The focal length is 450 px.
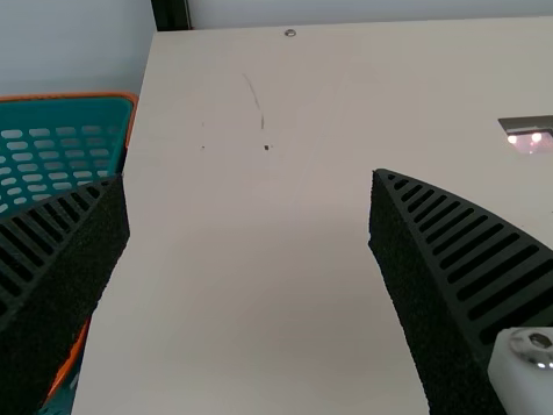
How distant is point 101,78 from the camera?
0.654 metres

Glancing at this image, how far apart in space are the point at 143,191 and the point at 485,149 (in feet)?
1.022

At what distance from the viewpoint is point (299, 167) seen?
1.319ft

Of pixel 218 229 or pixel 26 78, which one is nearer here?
pixel 218 229

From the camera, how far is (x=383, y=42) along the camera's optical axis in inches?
20.69

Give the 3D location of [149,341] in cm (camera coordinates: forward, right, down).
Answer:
(30.6, -8.4, 8.8)

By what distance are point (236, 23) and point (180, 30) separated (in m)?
0.084

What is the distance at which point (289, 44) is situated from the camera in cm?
52.4

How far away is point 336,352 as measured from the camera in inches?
11.85

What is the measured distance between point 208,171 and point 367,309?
17.9 centimetres

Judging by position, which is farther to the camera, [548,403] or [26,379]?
[26,379]

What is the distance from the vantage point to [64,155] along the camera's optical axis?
0.596m

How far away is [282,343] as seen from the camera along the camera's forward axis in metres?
0.305

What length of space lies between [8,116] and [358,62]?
0.432 meters

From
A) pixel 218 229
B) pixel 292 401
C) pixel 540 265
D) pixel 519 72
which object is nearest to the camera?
pixel 540 265

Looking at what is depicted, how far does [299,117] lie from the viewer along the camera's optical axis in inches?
17.43

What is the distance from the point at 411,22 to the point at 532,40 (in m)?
0.145

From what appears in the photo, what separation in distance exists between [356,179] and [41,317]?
1.071 feet

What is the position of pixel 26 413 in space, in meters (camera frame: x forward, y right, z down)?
(0.089, -0.048, 0.039)

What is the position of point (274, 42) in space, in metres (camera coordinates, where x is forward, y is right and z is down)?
(0.527, -0.002, -0.196)

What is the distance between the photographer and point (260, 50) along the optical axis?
516 millimetres

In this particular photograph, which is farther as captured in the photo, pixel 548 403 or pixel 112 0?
pixel 112 0

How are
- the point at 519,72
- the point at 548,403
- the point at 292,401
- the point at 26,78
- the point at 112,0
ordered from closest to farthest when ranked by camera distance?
the point at 548,403 < the point at 292,401 < the point at 519,72 < the point at 112,0 < the point at 26,78
